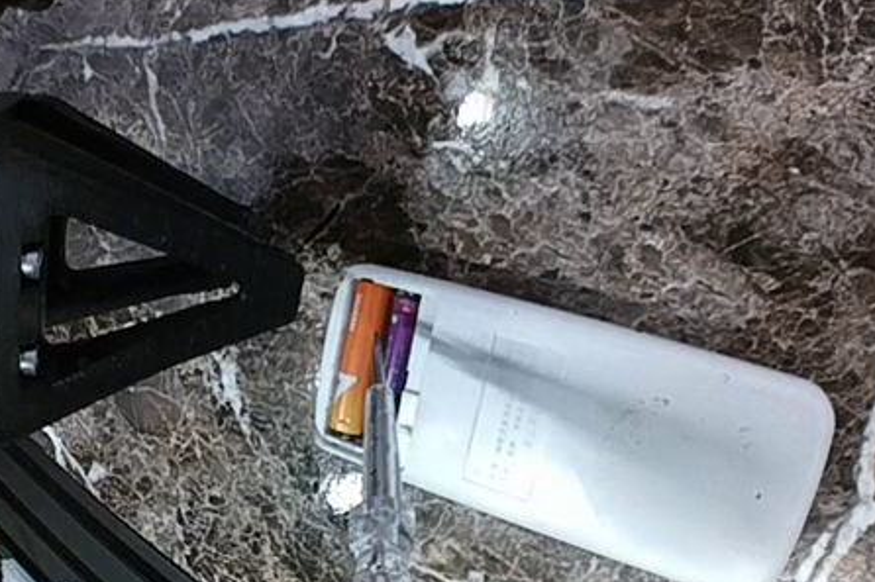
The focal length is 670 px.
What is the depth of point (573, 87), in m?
0.157
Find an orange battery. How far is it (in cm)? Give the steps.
Pixel: (369, 300)
Endpoints: (345, 435), (374, 285)
Span in pixels = sqrt((374 - 345)^2 + (435 - 285)^2) = 153 px
Real span: about 4.2 cm
Depth = focal length * real span / span in pixels = 670 * 4.2 / 153 = 18.4 cm
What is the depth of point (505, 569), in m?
0.182
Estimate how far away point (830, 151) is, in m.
0.127
